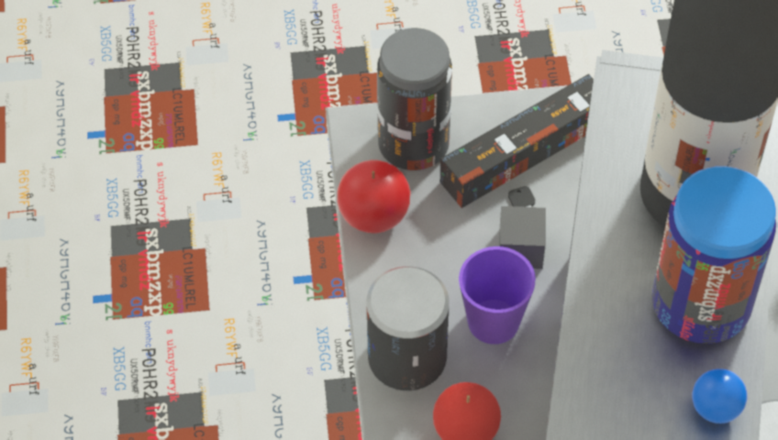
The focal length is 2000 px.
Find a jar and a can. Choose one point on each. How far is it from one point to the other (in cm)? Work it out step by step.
Jar: at (414, 98), depth ≈ 187.4 cm
Can: at (407, 328), depth ≈ 176.2 cm
Gap across the image ≈ 21.0 cm
Depth gap = 187.4 - 176.2 = 11.2 cm
Total distance = √(gap across the image² + depth gap²) = √(21.0² + 11.2²) = 23.8 cm
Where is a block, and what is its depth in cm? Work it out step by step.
Pixel: (524, 232)
Edges: (499, 237), (545, 237)
Apparent span = 545 - 499 = 46 px
Real span ≈ 4.3 cm
Distance = focal length · real span / apparent span = 2000 · 4.3 / 46 = 187.0 cm
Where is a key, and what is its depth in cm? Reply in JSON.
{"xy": [521, 197], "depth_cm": 196.2}
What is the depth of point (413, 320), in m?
1.77
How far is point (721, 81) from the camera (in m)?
1.39
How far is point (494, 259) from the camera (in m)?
1.85
